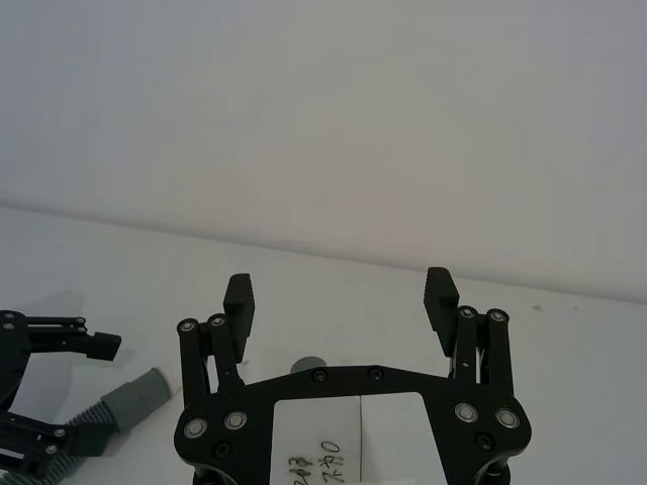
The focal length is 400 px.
Query: does the spot at pixel (171, 241) exceed 1000 millimetres in distance from the camera
True or false?
Result: false
Query: From where this photo was taken, how far away is the spot at pixel (141, 54) in millimeters? Leave out the unit.
Result: 390
Query: At what distance from the camera does the spot at pixel (111, 16) appear in millimeters? Leave out the unit.
Result: 375
Query: For this image, determine the depth of the spot at pixel (283, 166). (Unit: millimeters) Leave out the unit.
Result: 419
Query: Is the separation between the spot at pixel (539, 319) and the camera under 600 millimetres? True or false?
Result: true
Query: How far back from the lens is the spot at pixel (280, 258) in millimeters? Leave out the unit.
Result: 455
Query: From where this photo was taken, how far away is the spot at pixel (55, 99) in millimeters? Leave out the unit.
Result: 425
